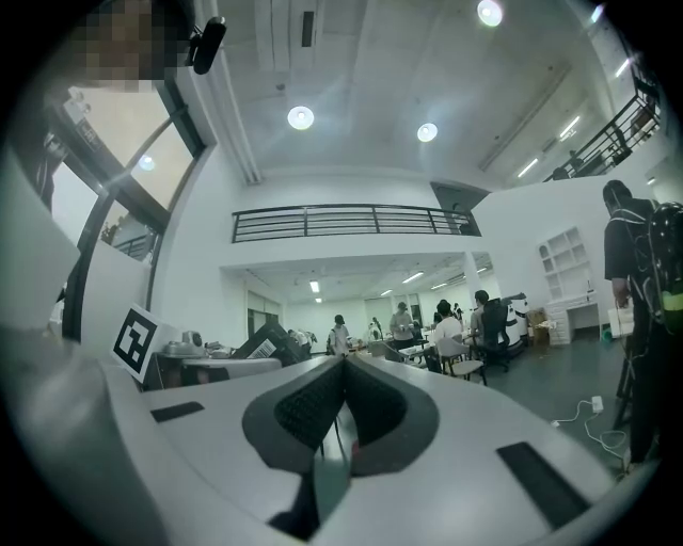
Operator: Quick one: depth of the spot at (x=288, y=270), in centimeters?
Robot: It's roughly 427.8 cm from the lens.
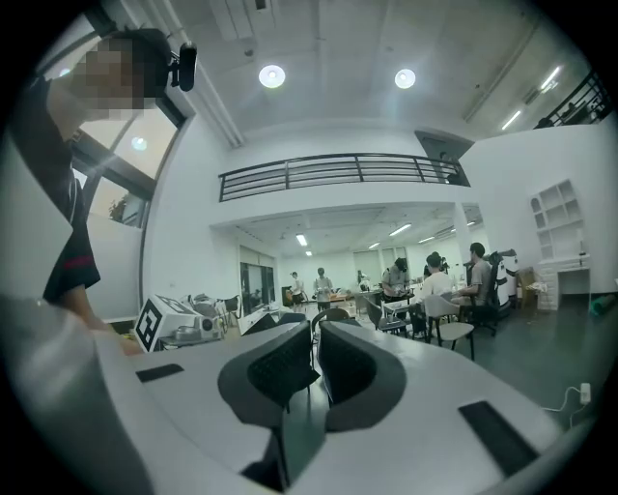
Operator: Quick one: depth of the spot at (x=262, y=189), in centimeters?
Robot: It's roughly 307.5 cm from the lens.
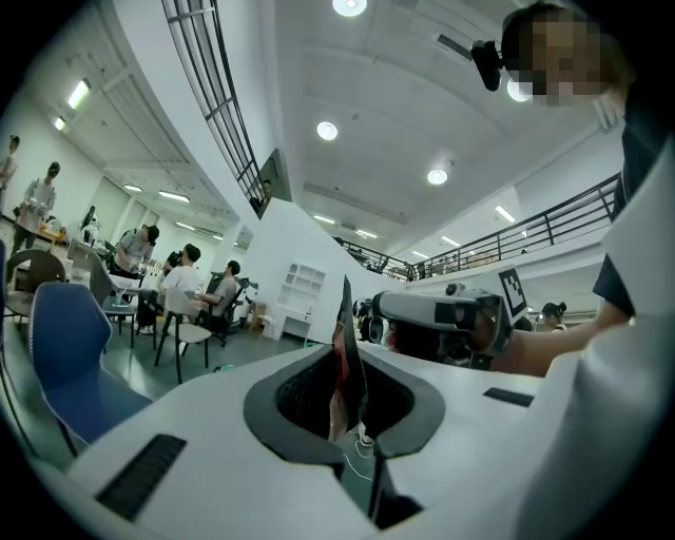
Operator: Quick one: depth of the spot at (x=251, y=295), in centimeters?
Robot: It's roughly 375.2 cm from the lens.
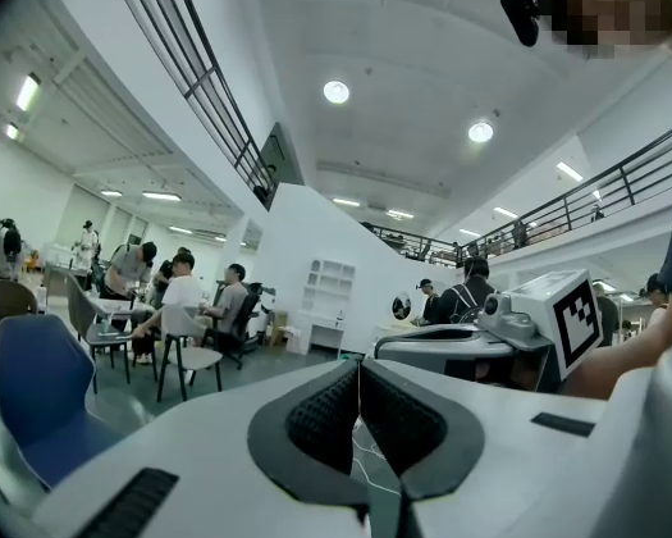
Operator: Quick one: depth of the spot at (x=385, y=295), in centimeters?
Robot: It's roughly 455.1 cm from the lens.
